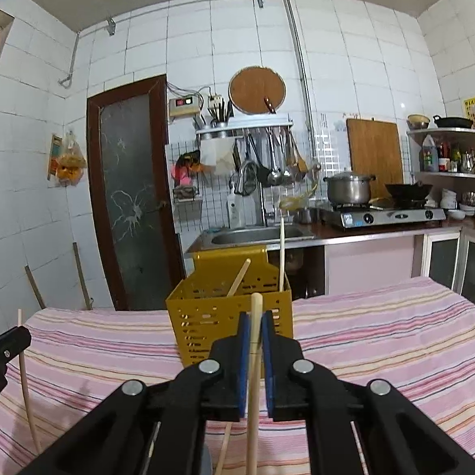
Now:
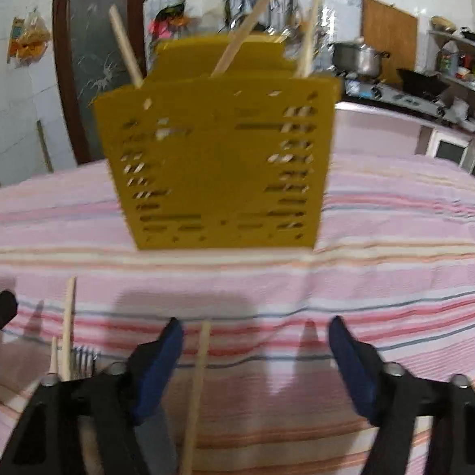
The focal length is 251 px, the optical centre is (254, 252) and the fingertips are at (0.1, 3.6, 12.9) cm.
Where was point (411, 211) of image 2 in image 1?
[369, 339]
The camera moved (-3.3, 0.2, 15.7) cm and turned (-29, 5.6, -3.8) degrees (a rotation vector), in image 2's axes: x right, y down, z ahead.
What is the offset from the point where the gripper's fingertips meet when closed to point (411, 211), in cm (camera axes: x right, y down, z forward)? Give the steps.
In image 1: (369, 339)
Lens distortion: too large to triangulate
Depth ≈ 23.4 cm
Right of the camera ≈ 17.4 cm
Down from the camera ≈ -4.5 cm
Offset = (right, down, depth) - fingertips = (17.4, -4.5, 23.4) - (0.1, 3.6, 12.9) = (17.3, -8.1, 10.5) cm
Would closing now pinch that exact spot? no
